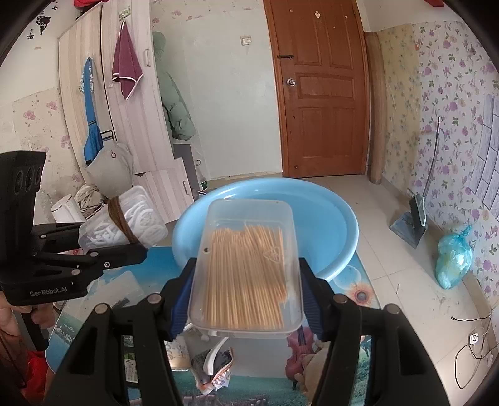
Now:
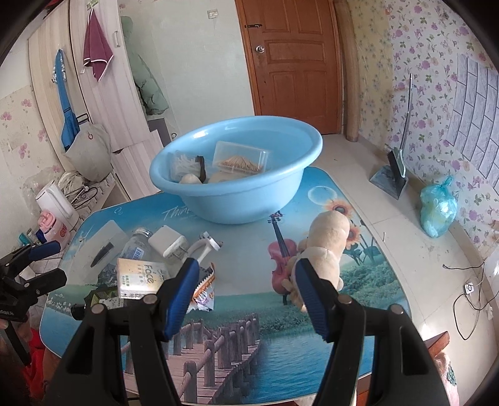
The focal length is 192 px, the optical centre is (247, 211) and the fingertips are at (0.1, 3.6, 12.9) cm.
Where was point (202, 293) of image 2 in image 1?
[220, 377]
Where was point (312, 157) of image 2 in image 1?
[348, 259]
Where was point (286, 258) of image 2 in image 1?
[302, 347]
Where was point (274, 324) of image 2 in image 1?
[281, 405]
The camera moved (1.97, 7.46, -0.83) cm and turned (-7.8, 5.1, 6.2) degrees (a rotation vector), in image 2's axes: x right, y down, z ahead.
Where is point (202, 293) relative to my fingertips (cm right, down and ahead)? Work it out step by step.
Same point in image 1: (220, 377)
Lens distortion: too large to triangulate
Depth by eye ≈ 16.9 cm
Right of the camera ≈ -4.3 cm
Down from the camera ≈ 7.9 cm
Offset = (right, down, depth) − fingertips = (-4.3, 7.9, 16.9) − (0.1, 3.6, 12.9) = (-4.4, 4.3, 4.0) cm
Would closing now pinch that exact spot? no
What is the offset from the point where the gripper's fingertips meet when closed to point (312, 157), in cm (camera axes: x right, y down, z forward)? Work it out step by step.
Same point in image 1: (348, 259)
Lens distortion: too large to triangulate
Depth by eye ≈ 19.5 cm
Right of the camera ≈ 7.2 cm
Down from the camera ≈ -5.8 cm
Offset = (right, down, depth) − fingertips = (7.2, -5.8, 19.5) − (0.1, 3.6, 12.9) = (7.1, -9.4, 6.6) cm
Would closing now pinch that exact spot? no
